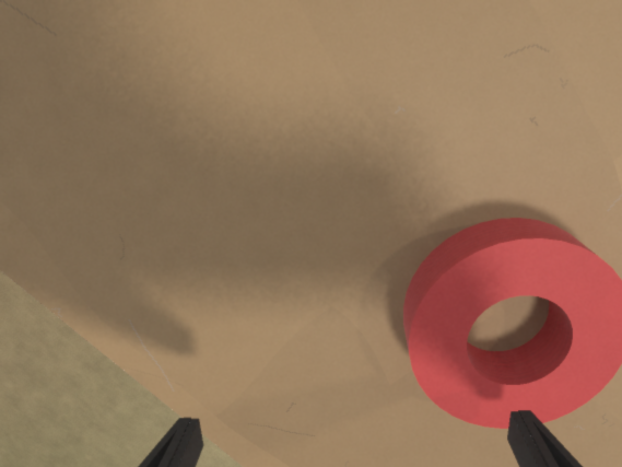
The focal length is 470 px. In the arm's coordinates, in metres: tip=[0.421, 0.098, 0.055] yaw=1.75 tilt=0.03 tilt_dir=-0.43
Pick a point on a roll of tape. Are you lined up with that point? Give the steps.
Roll of tape: at (537, 364)
Going straight down, the gripper lands at: (355, 362)
Error right in the picture ~ 0.060 m
Error up in the picture ~ 0.006 m
Picture right, in the arm's axes = (cos(yaw), sin(yaw)) = (cos(1.75), sin(1.75)) = (-0.178, 0.984)
Picture up, in the arm's axes = (-sin(yaw), cos(yaw)) = (-0.984, -0.178)
Move = error right * picture right + error up * picture up = 0.060 * (-0.178, 0.984) + 0.006 * (-0.984, -0.178) = (-0.017, 0.058) m
Target = tip + move = (0.421, 0.098) + (-0.017, 0.058) = (0.404, 0.156) m
Length of the move = sqrt((-0.017)**2 + 0.058**2) = 0.060 m
Lined up (within 0.02 m)? 0.060 >= 0.02, so no
